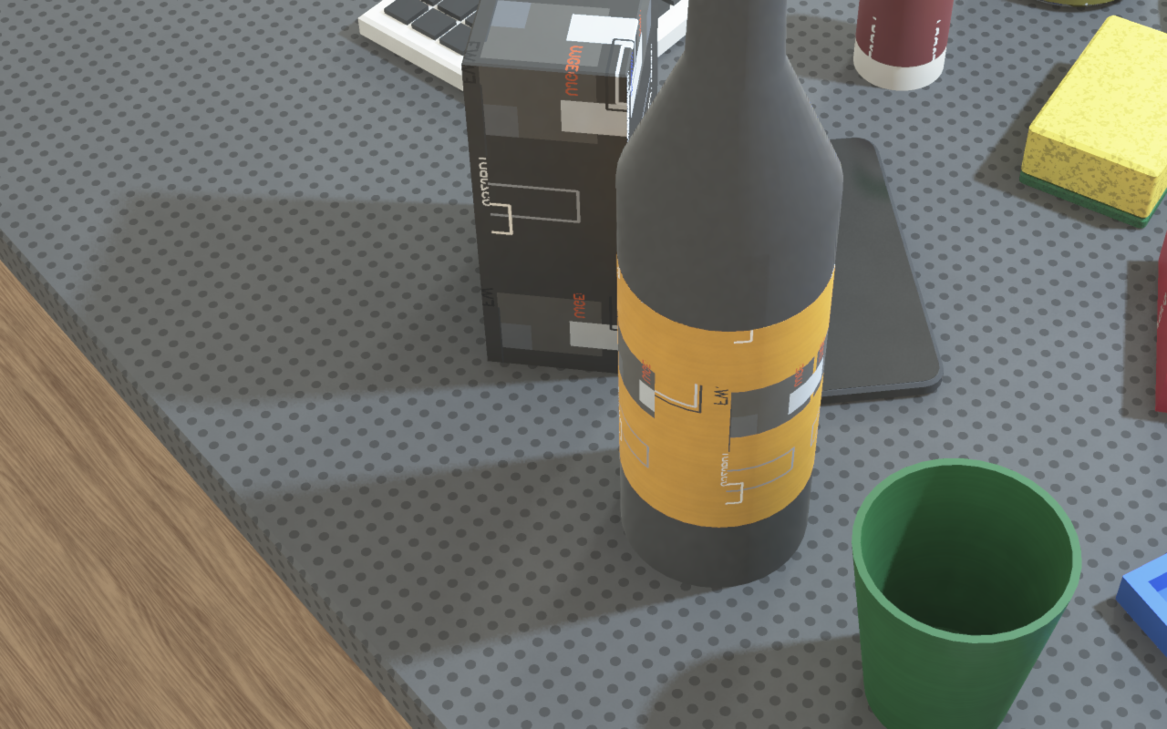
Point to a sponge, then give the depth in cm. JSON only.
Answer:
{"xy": [1106, 127], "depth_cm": 89.1}

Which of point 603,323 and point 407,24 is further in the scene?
point 407,24

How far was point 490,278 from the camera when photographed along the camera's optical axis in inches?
31.97

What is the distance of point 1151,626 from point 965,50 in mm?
350

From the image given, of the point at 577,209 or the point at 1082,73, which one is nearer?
the point at 577,209

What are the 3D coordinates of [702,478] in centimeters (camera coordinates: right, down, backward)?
(4.4, 4.2, -72.1)

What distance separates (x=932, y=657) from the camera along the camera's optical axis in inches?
26.08

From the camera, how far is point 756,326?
659 millimetres

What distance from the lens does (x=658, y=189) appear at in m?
0.633

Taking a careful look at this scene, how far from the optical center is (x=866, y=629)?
68.9cm

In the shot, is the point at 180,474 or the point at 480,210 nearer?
the point at 480,210

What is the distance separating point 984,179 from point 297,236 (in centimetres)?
32.2

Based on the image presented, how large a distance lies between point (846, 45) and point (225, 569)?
1.130 meters

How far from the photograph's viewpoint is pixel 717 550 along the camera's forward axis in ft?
2.471

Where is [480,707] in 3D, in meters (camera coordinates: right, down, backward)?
(-0.039, 0.129, -0.739)

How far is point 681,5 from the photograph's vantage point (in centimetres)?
98.9

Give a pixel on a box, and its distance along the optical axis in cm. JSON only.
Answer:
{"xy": [553, 169], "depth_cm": 76.0}

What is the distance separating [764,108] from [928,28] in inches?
13.82

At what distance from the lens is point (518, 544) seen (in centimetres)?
78.8
